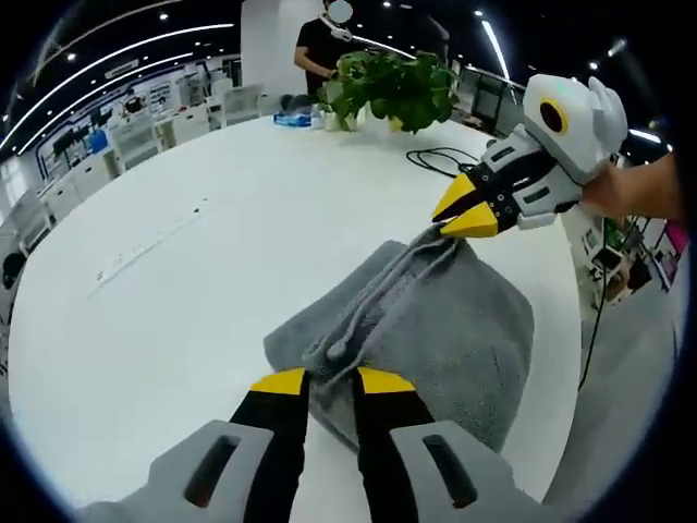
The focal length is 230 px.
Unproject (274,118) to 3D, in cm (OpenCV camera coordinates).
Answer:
(-24.8, -55.6, 71.3)

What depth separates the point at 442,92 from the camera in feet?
1.420

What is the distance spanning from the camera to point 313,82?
109.0cm

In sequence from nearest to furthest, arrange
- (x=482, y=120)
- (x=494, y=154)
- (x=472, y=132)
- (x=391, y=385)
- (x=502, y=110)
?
(x=391, y=385), (x=494, y=154), (x=472, y=132), (x=502, y=110), (x=482, y=120)

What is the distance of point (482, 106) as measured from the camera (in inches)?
160.32

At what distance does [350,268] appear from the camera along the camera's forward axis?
0.248 metres

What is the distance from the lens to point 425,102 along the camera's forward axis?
1.404 feet

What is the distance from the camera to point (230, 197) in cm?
34.1

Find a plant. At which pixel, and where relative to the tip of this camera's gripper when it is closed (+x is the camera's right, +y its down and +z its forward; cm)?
(398, 87), offset (14.1, -48.5, 30.1)

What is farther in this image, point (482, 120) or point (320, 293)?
point (482, 120)

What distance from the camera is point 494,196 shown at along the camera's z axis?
6.45 inches

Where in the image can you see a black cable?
[441, 160]

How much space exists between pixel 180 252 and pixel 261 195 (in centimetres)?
15.9

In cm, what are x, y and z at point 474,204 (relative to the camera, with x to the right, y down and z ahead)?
(11.6, -5.4, 17.2)

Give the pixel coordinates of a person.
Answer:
(318, 49)

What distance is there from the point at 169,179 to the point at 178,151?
0.277 meters

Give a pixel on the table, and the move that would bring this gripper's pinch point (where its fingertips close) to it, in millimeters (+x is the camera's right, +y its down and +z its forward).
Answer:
(163, 251), offset (-243, -72, 126)

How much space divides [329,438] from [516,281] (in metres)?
0.293

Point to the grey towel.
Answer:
(436, 316)

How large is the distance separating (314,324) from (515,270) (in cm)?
28.9

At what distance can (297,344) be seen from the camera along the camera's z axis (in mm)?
160

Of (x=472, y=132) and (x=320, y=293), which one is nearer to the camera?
(x=320, y=293)
